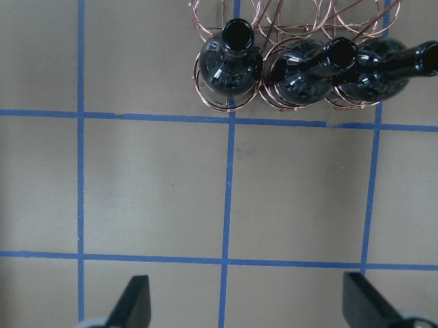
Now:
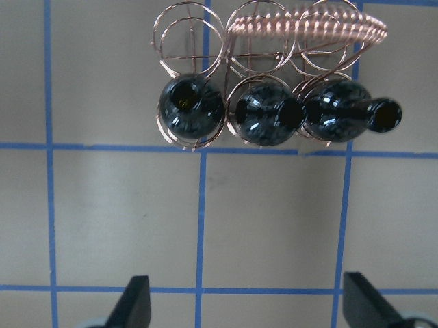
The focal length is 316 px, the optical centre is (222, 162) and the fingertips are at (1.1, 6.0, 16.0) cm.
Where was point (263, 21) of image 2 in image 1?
out of view
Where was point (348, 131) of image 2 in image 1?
[387, 87]
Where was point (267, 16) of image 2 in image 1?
out of view
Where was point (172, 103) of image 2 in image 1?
[219, 51]
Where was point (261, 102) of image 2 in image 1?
[300, 57]
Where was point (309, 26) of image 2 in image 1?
out of view
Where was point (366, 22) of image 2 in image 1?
out of view
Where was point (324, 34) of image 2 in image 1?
out of view
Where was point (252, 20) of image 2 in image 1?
out of view
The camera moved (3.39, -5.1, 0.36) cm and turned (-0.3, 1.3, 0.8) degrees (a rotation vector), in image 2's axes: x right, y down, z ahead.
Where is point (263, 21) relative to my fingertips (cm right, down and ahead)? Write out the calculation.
In image 1: out of view, so can't triangulate
Estimated depth ≈ 18.1 cm
Right of the camera = (x − centre x) × depth / focal length = (263 − 222) × 18.1 / 316 = 2.3 cm
Down from the camera = (y − centre y) × depth / focal length = (21 − 162) × 18.1 / 316 = -8.1 cm
From the fingertips = (right, down, depth) − fingertips = (2.3, -8.1, 18.1) − (1.1, 6.0, 16.0) = (1.2, -14.1, 2.1) cm
Between the fingers? no
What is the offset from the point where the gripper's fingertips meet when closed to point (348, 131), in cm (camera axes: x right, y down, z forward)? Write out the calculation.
In image 1: (387, 87)
Lens distortion: small
Without the rotation = (387, 87) rotated by (0.3, -1.3, -0.8) degrees = (377, 84)
Parallax in y = 84 − 131 = -47 px
Pixels from centre = 84 − 162 = -78 px
Depth = (focal length × move down − pixels from centre × move ahead) / parallax = (316 × (-5.1) − (-78) × 0.36) / (-47) = (-1611.6 − (-28.08)) / (-47) = -1583.52 / (-47) = 33.7 cm
Right of the camera = (x − centre x) × depth / focal length = (348 − 222) × 33.7 / 316 = 13.4 cm
Down from the camera = (y − centre y) × depth / focal length = (131 − 162) × 33.7 / 316 = -3.3 cm
From the fingertips = (right, down, depth) − fingertips = (13.4, -3.3, 33.7) − (1.1, 6.0, 16.0) = (12.3, -9.3, 17.7) cm
Between the fingers? no
